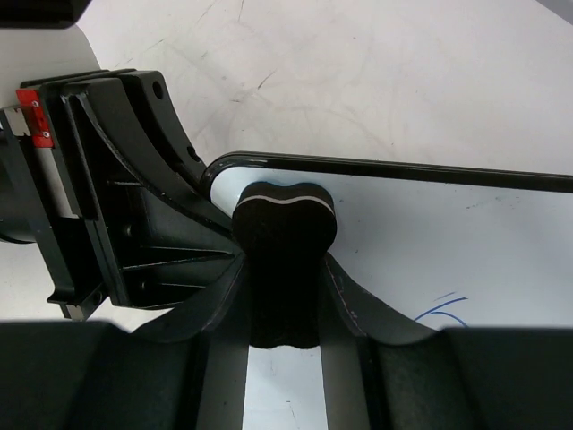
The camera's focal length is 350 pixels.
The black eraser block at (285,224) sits 0.132 meters from the camera.
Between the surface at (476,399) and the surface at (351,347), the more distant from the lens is the surface at (351,347).
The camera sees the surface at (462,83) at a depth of 0.303 meters.
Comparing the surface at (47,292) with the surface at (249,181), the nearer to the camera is the surface at (249,181).
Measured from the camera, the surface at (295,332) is 0.150 meters away.
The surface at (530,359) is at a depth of 0.033 meters.
